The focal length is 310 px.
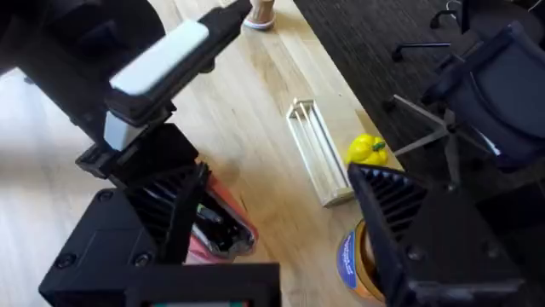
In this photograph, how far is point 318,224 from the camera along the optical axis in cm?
51.7

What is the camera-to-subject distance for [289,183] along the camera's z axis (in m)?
0.537

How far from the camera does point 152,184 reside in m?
0.157

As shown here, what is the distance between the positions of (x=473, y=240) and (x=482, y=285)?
0.062 feet

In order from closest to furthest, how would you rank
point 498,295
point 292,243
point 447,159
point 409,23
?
point 498,295 → point 292,243 → point 447,159 → point 409,23

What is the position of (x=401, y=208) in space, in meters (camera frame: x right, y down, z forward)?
(0.054, 0.026, 0.134)

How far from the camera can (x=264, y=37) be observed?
26.51 inches

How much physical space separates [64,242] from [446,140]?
166.7cm

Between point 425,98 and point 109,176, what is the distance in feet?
4.415

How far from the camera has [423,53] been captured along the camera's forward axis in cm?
215.2

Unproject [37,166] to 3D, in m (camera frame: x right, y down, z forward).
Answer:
(-0.350, 0.026, 0.457)

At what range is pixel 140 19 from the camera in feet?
0.889

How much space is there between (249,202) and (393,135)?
4.785 ft

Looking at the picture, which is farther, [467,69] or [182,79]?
[467,69]

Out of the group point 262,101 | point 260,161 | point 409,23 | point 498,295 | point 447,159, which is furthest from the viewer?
point 409,23

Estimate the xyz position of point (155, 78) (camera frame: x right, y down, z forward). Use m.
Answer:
(-0.077, -0.045, 0.199)

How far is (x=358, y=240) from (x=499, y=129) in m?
1.102

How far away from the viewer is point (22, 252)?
16.04 inches

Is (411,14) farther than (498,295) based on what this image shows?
Yes

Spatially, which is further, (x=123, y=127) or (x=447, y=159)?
(x=447, y=159)

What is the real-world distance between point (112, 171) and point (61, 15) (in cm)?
14.3

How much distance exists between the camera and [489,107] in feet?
3.872

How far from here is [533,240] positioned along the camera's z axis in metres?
1.554
